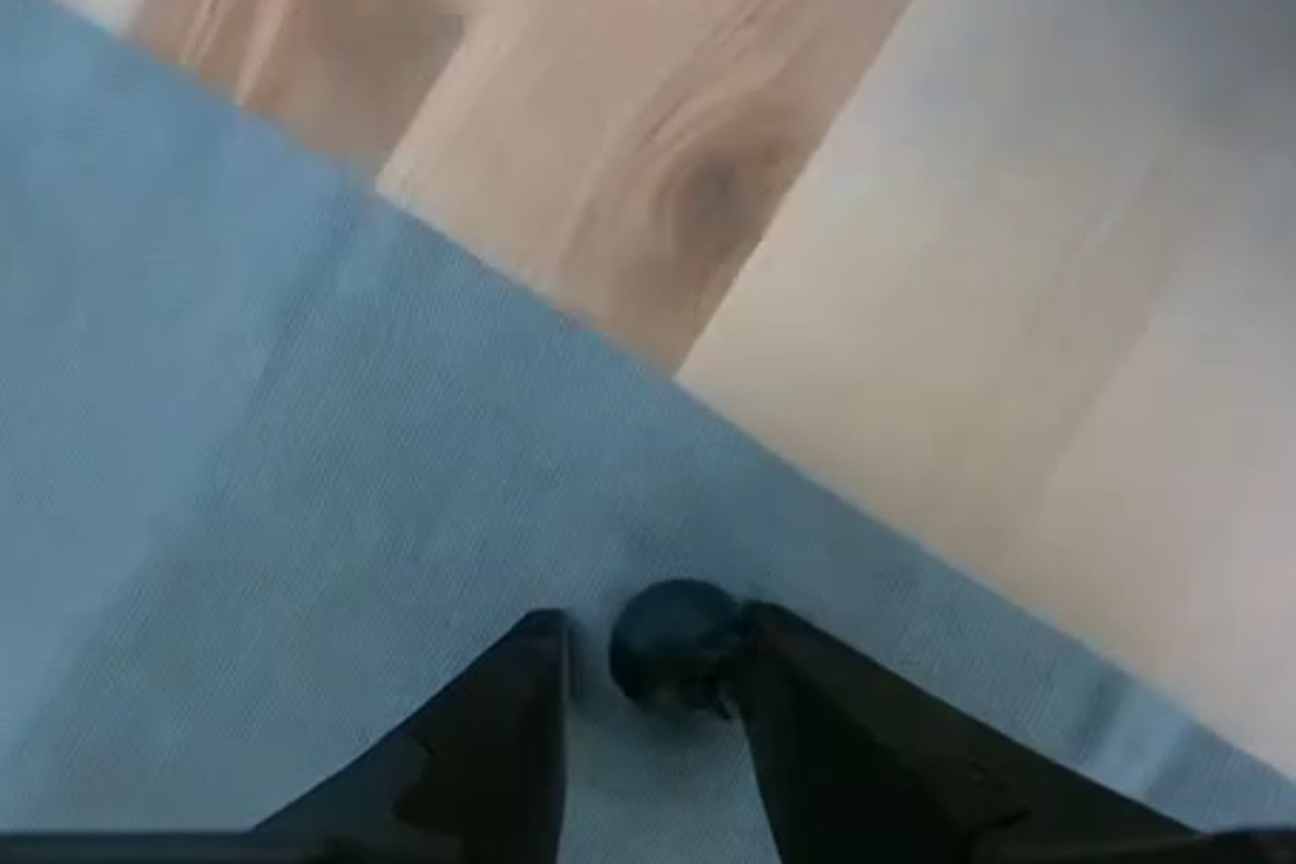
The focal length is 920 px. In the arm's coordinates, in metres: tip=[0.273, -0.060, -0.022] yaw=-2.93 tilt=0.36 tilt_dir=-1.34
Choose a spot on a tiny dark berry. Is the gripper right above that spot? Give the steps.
Tiny dark berry: at (672, 646)
Going straight down, the gripper lands at: (651, 649)
Error right in the image ≈ 0.001 m
Error up in the image ≈ 0.003 m
Image right, in the arm's axes = (cos(yaw), sin(yaw)) = (cos(-2.93), sin(-2.93)) = (-0.978, -0.210)
Image up, in the arm's axes = (-sin(yaw), cos(yaw)) = (0.210, -0.978)
Move = error right · image right + error up · image up = 0.001 · (-0.978, -0.210) + 0.003 · (0.210, -0.978) = (0.000, -0.003) m
Target = tip + move = (0.273, -0.060) + (0.000, -0.003) = (0.273, -0.063) m
Distance to move = √(0.000² + (-0.003)²) = 0.003 m
Lined up (within 0.02 m)? 0.003 < 0.02, so yes
